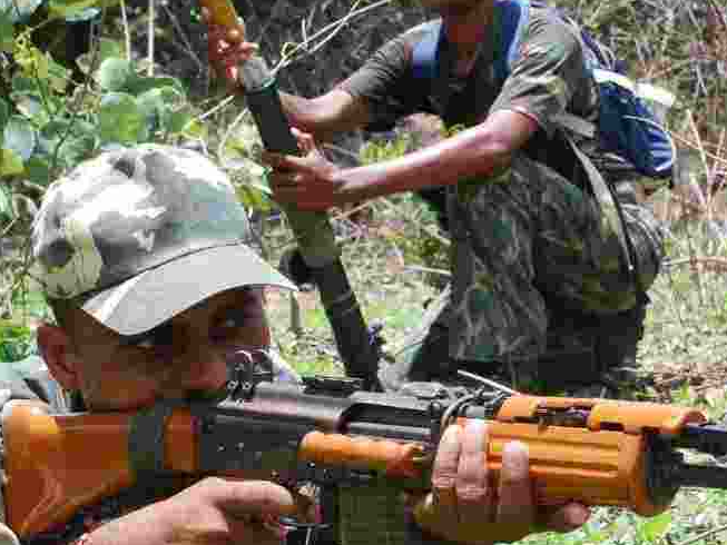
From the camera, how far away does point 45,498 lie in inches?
96.7

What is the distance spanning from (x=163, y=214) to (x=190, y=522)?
0.54 m

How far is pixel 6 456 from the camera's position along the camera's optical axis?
2.50m

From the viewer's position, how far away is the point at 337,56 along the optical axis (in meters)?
10.4

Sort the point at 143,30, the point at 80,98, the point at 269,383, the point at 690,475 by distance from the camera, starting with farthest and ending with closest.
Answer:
the point at 143,30
the point at 80,98
the point at 269,383
the point at 690,475

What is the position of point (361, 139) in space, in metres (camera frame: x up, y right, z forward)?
(0.73, -0.01, 9.60)

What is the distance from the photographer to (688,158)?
7930 mm

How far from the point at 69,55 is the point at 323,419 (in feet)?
27.1

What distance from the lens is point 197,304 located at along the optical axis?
95.4 inches

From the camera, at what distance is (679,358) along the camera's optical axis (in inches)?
239

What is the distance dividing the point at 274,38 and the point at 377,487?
846cm

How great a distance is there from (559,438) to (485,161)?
11.3ft

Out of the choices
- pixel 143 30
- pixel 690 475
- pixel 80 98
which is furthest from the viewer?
pixel 143 30

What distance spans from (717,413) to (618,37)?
3.98m

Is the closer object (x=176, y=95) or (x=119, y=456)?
(x=119, y=456)

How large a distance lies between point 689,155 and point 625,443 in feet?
20.6

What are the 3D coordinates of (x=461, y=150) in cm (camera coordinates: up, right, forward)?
(37, 30, 529)

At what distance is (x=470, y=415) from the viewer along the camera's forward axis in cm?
205

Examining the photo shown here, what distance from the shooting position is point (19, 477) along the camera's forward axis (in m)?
2.48

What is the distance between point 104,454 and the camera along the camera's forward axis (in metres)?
2.40

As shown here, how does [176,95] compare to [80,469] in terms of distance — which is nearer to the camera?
[80,469]

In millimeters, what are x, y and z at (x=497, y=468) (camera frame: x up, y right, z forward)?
(-226, 153, 1978)

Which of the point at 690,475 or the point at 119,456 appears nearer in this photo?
the point at 690,475
